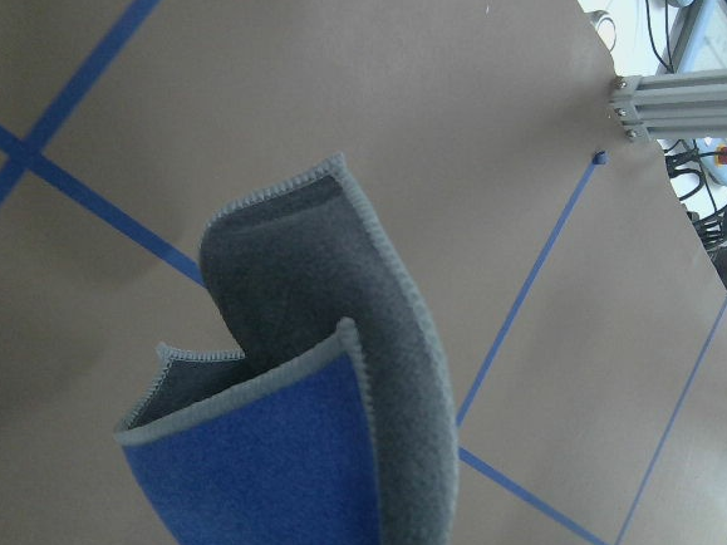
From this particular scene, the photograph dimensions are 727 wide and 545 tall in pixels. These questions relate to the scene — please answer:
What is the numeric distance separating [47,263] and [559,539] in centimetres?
62.3

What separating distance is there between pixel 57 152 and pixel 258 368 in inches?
7.79

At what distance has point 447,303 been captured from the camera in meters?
0.504

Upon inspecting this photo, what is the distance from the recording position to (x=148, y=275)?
347 millimetres

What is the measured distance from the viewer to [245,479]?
0.160 meters

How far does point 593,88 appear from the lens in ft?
1.894

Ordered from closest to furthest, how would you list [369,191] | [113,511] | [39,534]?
1. [39,534]
2. [113,511]
3. [369,191]

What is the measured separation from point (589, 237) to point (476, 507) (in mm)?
298

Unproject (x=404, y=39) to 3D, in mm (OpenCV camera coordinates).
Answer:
(31, -172, 432)

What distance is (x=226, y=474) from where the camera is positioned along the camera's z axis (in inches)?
6.44

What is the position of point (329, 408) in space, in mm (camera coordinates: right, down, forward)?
(-9, 35, 149)

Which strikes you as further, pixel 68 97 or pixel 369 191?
pixel 369 191

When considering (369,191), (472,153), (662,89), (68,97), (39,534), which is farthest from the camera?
(662,89)

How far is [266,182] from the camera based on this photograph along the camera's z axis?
1.259 feet

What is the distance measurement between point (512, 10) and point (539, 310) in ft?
0.913

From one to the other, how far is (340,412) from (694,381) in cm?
83.9

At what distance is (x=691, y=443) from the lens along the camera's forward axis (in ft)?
2.818

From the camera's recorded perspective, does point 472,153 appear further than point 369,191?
Yes

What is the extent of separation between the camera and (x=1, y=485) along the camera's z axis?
31.6 cm

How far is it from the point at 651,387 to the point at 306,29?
24.74 inches

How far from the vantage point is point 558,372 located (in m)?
0.620

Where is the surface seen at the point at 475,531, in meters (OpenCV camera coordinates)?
(0.110, 0.256, 0.578)

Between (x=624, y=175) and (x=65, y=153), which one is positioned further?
(x=624, y=175)
